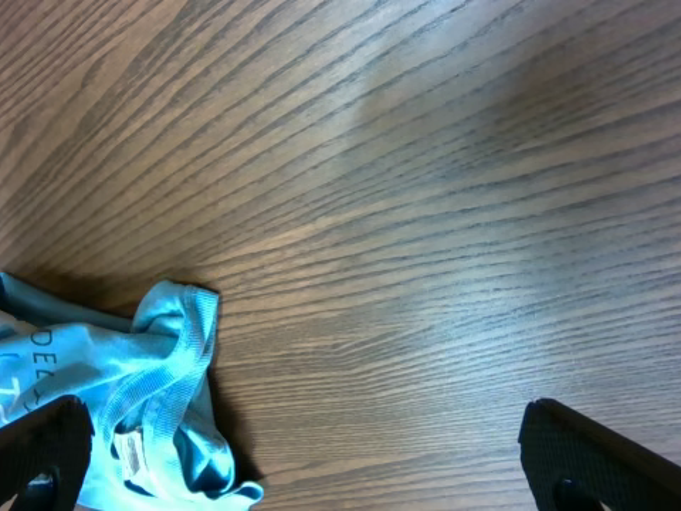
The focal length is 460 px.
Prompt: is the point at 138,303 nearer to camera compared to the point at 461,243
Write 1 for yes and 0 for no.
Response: 0

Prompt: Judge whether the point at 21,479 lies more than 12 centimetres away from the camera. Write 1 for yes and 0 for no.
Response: 0

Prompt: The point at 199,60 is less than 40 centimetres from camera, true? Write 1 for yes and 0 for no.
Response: 1

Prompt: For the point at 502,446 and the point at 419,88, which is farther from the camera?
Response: the point at 502,446

